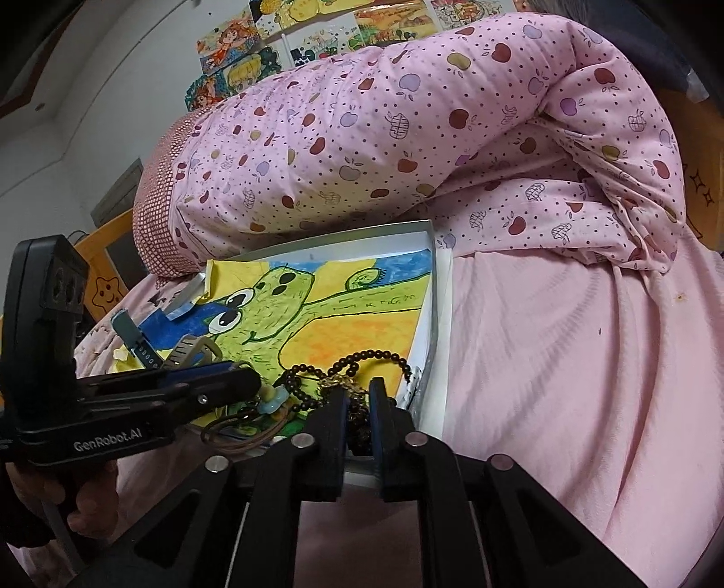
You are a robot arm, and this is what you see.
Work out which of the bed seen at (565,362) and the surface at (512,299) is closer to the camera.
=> bed seen at (565,362)
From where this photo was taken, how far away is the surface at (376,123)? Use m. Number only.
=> 0.203
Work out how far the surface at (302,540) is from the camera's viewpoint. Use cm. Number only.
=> 10.7
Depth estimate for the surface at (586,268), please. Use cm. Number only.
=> 18.8
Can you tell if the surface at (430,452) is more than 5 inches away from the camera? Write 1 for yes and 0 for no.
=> 0
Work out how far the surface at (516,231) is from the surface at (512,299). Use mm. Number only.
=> 89
